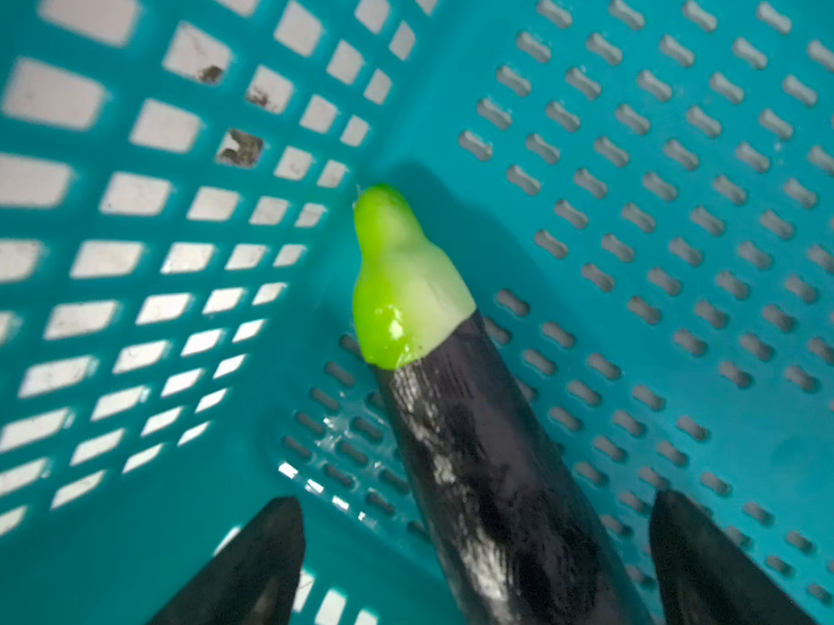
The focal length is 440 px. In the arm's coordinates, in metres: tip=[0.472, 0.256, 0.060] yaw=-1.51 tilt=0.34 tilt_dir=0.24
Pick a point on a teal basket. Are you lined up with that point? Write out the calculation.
Teal basket: pixel (730, 116)
Going straight down, the gripper lands at: (465, 516)
Offset right in the picture: about 0.066 m
Offset up in the picture: about 0.082 m
Picture right, in the arm's axes = (cos(yaw), sin(yaw)) = (cos(-1.51), sin(-1.51)) = (0.061, -0.998)
Picture up, in the arm's axes = (-sin(yaw), cos(yaw)) = (0.998, 0.061)
Move = offset right * picture right + offset up * picture up = 0.066 * (0.061, -0.998) + 0.082 * (0.998, 0.061) = (0.086, -0.061) m
Target = tip + move = (0.472, 0.256) + (0.086, -0.061) = (0.558, 0.195) m
Length of the move = sqrt(0.086^2 + (-0.061)^2) = 0.105 m
Lined up (within 0.02 m)? 0.105 >= 0.02, so no
